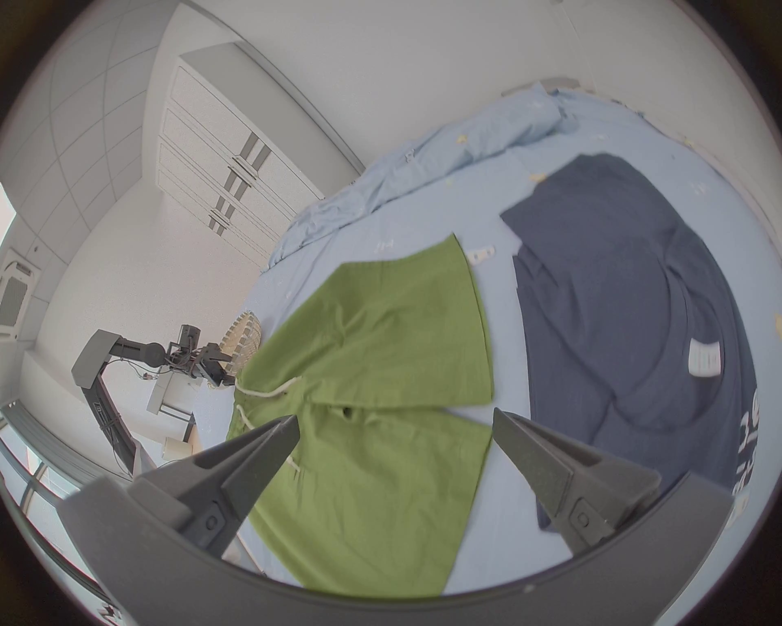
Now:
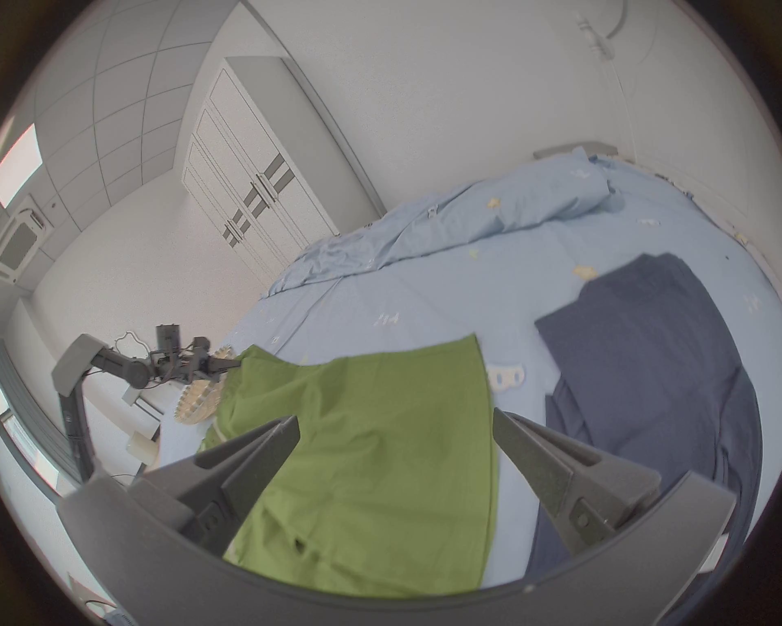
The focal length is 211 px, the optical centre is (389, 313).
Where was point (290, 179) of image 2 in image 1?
[267, 155]
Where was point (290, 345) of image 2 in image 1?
[302, 293]
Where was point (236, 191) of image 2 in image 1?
[214, 179]
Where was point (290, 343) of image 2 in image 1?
[302, 291]
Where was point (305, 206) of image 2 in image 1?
[287, 177]
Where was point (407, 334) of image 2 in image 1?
[403, 249]
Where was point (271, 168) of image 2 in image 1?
[247, 148]
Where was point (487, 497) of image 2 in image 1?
[481, 326]
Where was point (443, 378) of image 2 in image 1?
[435, 265]
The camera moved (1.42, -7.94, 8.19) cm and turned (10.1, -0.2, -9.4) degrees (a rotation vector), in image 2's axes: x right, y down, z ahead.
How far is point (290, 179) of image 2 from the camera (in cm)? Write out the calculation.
Match in image 1: (267, 155)
Lens distortion: too large to triangulate
Estimated depth ≈ 111.3 cm
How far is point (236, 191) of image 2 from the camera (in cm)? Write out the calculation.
Match in image 1: (214, 179)
Lens distortion: too large to triangulate
Estimated depth ≈ 132.6 cm
